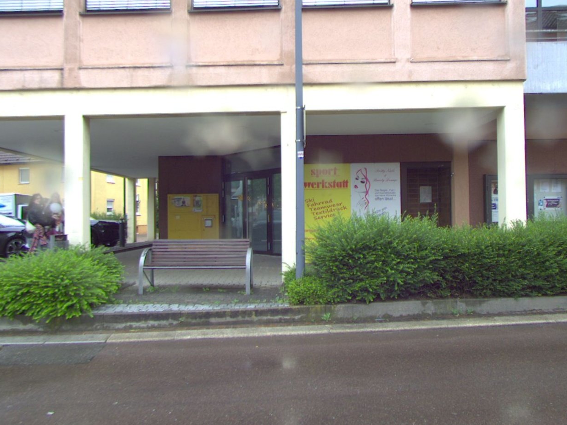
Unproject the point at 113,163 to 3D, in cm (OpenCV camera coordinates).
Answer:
(-620, -172, 1650)

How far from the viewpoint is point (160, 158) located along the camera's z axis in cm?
1419

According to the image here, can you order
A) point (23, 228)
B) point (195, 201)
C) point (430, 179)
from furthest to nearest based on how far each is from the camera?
point (195, 201)
point (430, 179)
point (23, 228)

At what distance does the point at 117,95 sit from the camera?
326 inches

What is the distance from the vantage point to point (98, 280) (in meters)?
6.17

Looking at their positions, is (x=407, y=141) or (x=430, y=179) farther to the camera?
(x=430, y=179)

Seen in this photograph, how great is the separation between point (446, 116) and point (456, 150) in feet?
5.88

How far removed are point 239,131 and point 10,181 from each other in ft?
121

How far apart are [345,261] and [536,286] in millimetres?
3157

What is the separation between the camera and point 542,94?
31.5 ft

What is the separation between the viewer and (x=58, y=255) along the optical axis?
6878 millimetres

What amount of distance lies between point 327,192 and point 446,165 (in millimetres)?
3027

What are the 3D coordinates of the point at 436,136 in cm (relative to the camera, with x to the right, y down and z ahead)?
(360, -173, 1077)

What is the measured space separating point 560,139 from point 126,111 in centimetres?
965

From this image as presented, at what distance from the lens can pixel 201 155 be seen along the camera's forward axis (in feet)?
46.4

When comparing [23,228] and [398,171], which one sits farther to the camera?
[398,171]

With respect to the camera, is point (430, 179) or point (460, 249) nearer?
point (460, 249)

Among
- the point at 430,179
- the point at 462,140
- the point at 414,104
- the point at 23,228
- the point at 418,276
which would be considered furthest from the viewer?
the point at 430,179

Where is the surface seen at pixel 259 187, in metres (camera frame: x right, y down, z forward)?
(-0.68, -0.70, 12.91)

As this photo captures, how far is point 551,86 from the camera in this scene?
9.18m

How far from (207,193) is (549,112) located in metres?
9.41

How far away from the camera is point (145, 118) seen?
894cm

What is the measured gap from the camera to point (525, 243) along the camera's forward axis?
690cm
